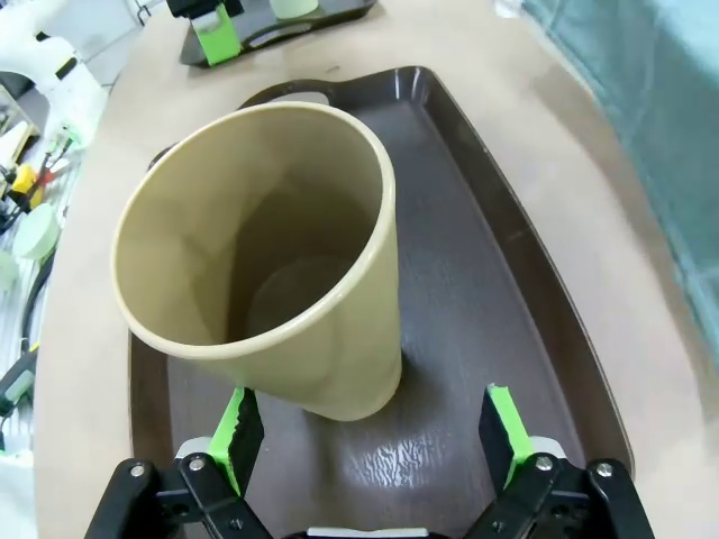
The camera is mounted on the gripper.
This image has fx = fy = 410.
Depth estimate for the point at (280, 56), please. Measure in cm. Leave out the unit.

45.0

Which one is farther, camera-wise: the point at (161, 430) or the point at (609, 179)?

point at (609, 179)

Depth to the point at (456, 464), please. Measure in cm. Leave out the unit.

20.6

how far away is the point at (630, 277) from the camera in this shot
Measure in cm. Leave out the unit.

24.0

Guess how far the point at (378, 411) is from the lens. Measure in cm. Leave out the unit.

22.7

Camera-to-point at (539, 494) range (cm)? Leave out the unit.

8.2

